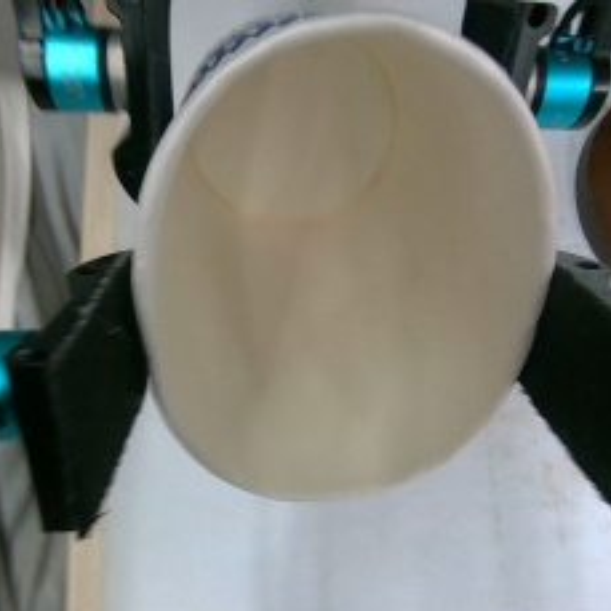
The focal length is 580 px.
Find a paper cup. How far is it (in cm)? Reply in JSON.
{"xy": [345, 249], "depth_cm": 12.9}
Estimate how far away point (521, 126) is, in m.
0.080
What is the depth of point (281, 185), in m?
0.134
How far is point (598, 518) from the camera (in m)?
0.209
